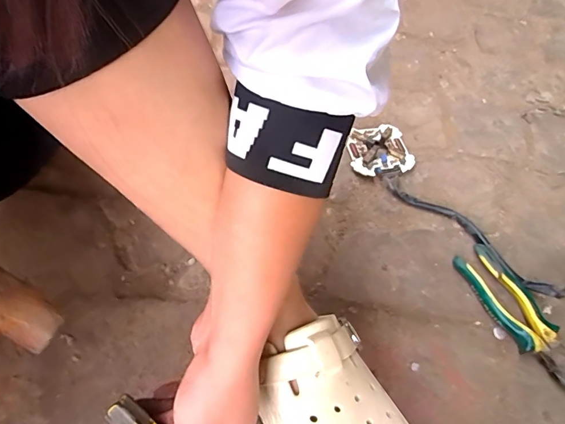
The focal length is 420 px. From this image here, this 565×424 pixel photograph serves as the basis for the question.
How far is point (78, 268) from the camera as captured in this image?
1.623 ft

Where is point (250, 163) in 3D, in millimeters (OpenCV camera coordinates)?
(-17, -27, 238)

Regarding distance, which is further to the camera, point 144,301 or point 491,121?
point 491,121

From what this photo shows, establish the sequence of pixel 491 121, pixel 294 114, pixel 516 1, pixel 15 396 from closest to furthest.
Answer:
pixel 294 114, pixel 15 396, pixel 491 121, pixel 516 1

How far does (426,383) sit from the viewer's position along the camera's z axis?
442mm

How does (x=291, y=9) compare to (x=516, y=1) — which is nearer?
(x=291, y=9)

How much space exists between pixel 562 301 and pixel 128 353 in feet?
1.61

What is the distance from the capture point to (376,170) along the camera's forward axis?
556 millimetres

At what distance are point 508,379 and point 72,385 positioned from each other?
17.67 inches

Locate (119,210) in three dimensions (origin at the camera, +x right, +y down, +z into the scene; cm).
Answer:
(-19.9, -0.2, 53.3)

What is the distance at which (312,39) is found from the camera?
21.3cm

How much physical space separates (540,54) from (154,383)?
0.79 metres

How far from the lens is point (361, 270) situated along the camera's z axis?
49.5 cm

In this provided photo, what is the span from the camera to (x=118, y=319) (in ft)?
1.53

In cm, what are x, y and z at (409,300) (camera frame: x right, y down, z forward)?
(14.6, 10.1, 48.1)

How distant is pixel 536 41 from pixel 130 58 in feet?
2.61

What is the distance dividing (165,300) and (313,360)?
0.725ft

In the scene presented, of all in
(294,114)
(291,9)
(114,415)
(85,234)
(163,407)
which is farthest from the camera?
(85,234)

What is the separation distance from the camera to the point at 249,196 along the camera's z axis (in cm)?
24.2

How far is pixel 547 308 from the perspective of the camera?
18.78 inches

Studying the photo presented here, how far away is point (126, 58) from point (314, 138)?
0.10 metres

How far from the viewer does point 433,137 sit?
1.991ft

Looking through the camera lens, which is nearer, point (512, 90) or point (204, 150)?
point (204, 150)
